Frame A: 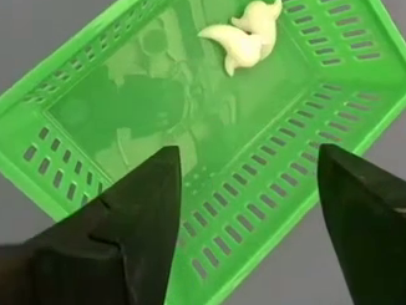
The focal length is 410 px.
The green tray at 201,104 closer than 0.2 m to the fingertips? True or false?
True.
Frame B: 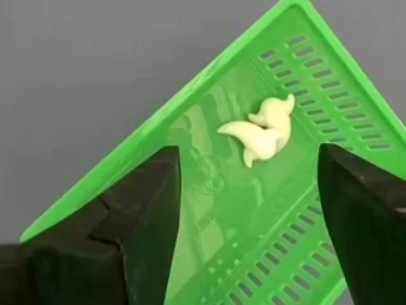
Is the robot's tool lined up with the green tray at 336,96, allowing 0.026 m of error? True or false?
False.
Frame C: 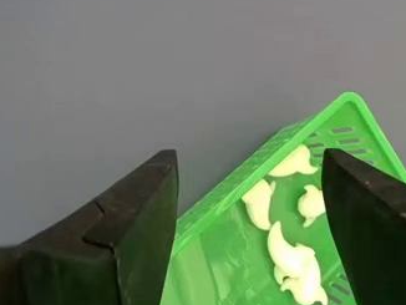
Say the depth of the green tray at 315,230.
0.236 m.
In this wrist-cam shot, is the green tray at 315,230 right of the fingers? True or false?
True.
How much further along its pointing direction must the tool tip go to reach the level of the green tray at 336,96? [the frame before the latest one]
0.091 m.
